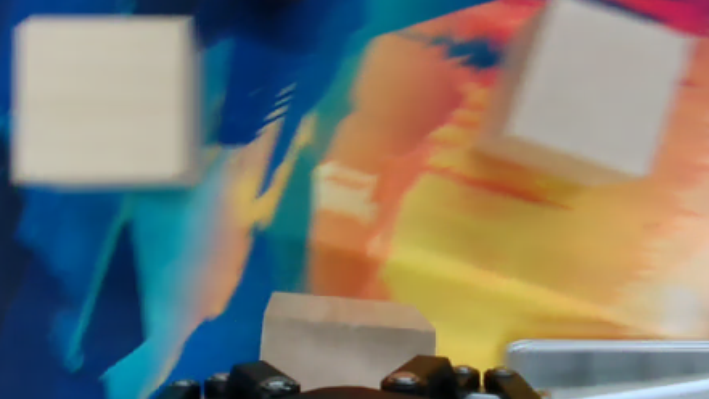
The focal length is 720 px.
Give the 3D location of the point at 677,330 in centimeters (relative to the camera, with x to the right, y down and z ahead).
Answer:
(16.1, 6.5, 36.6)

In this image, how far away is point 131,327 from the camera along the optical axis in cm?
32.5

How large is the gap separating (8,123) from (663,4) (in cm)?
32.5

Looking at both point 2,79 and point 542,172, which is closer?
point 2,79

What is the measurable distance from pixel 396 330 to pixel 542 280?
143mm

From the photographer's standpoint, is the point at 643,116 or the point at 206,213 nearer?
the point at 643,116

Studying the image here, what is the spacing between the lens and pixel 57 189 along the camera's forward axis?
323 millimetres

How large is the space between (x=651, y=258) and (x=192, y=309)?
0.742 feet

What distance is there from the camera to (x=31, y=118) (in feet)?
0.87

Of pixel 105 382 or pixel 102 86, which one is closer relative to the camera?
pixel 102 86

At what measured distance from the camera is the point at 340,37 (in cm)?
34.8

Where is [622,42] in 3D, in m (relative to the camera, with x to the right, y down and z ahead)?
(0.111, -0.065, 0.302)

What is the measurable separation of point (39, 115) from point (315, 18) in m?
0.14

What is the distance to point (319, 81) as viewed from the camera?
34.5 cm

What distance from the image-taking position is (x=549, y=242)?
358mm

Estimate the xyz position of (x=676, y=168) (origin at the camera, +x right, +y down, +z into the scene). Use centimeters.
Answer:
(16.3, -1.6, 37.2)

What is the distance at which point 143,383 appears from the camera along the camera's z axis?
0.32 metres

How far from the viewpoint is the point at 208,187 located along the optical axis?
334 mm

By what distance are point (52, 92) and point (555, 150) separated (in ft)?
0.65

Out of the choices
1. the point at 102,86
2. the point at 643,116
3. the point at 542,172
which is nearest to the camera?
the point at 102,86

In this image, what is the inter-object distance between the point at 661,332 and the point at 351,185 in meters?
0.17

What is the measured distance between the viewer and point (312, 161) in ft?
1.12

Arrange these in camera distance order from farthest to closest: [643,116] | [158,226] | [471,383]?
[158,226]
[643,116]
[471,383]
